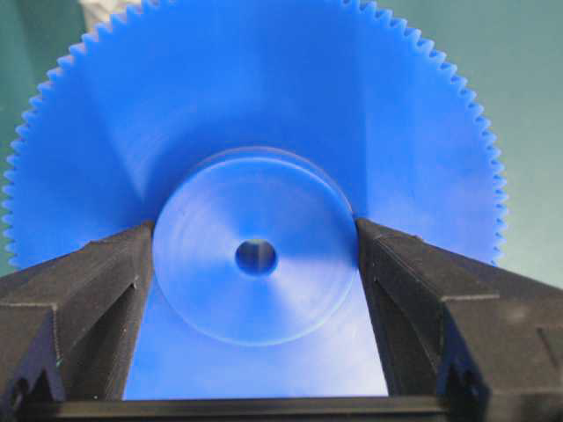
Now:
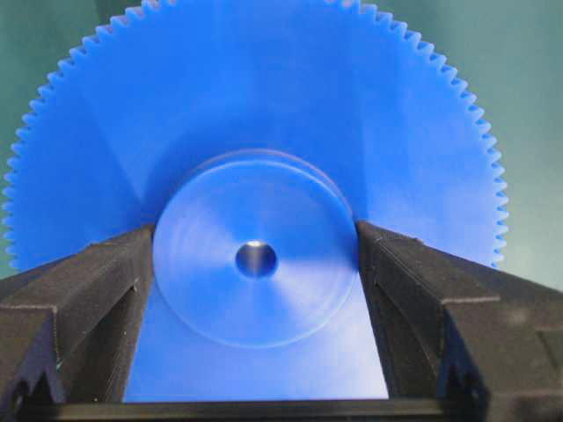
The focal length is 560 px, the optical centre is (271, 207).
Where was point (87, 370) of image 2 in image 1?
on the gripper
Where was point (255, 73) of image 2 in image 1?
out of view
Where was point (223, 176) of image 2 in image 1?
moved
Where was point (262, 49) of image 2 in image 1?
out of view
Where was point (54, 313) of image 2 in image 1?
on the gripper
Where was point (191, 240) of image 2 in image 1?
moved
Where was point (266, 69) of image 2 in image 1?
out of view
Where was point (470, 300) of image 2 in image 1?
on the gripper
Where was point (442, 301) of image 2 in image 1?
on the gripper
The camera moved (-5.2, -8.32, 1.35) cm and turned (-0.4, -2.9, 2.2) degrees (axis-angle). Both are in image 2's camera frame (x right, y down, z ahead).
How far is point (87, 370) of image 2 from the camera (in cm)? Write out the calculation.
Match in image 1: it moves with the camera, so can't triangulate
Estimated depth ~ 12.7 cm
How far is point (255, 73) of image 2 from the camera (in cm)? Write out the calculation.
Match in image 1: out of view, so can't triangulate
Estimated depth ~ 17.5 cm
